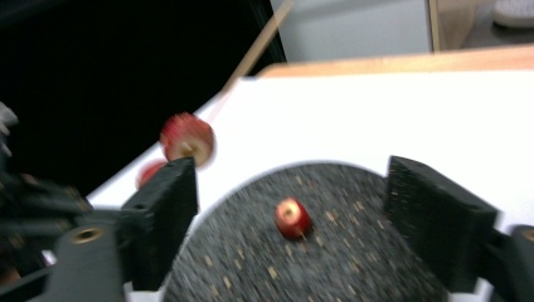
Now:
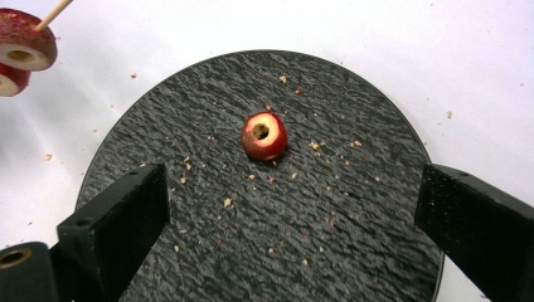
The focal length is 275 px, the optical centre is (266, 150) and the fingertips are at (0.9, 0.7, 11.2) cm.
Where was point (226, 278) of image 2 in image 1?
out of view
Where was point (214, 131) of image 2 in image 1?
[258, 227]
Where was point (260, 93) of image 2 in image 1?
[286, 196]
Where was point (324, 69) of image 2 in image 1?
[325, 167]
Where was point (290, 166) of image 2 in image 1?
[316, 237]
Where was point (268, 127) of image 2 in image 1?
[292, 210]
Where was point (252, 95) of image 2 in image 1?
[281, 197]
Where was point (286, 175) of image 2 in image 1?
[315, 244]
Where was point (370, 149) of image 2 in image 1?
[372, 209]
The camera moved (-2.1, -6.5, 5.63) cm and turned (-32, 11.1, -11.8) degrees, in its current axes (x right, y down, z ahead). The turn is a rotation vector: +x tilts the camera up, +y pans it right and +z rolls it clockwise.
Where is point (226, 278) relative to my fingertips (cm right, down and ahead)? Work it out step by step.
Same point in image 1: out of view, so can't triangulate
Depth: about 15.1 cm
Right of the camera = (x - centre x) * depth / focal length = (226 - 266) * 15.1 / 275 = -2.2 cm
Down from the camera = (y - centre y) * depth / focal length = (278 - 150) * 15.1 / 275 = 7.0 cm
Offset = (right, down, depth) - fingertips = (-2.2, 7.0, 15.1) - (0.9, 0.7, 11.2) = (-3.1, 6.3, 3.9) cm
Is that point where the fingertips would close? no
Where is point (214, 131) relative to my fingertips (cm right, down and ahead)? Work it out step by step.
Same point in image 1: (258, 227)
Lens distortion: small
With the camera's turn undone = (258, 227) rotated by (32, -11.1, 11.8) degrees = (203, 60)
Parallax in y = 60 - 131 = -71 px
Pixels from centre = 60 - 150 = -90 px
Depth = (focal length * move down - pixels from centre * move ahead) / parallax = (275 * (-6.5) - (-90) * 5.63) / (-71) = (-1787.5 - (-506.7)) / (-71) = -1280.8 / (-71) = 18.0 cm
Right of the camera = (x - centre x) * depth / focal length = (214 - 266) * 18.0 / 275 = -3.4 cm
Down from the camera = (y - centre y) * depth / focal length = (131 - 150) * 18.0 / 275 = -1.2 cm
Offset = (right, down, depth) - fingertips = (-3.4, -1.2, 18.0) - (0.9, 0.7, 11.2) = (-4.3, -1.9, 6.8) cm
Is that point where the fingertips would close? no
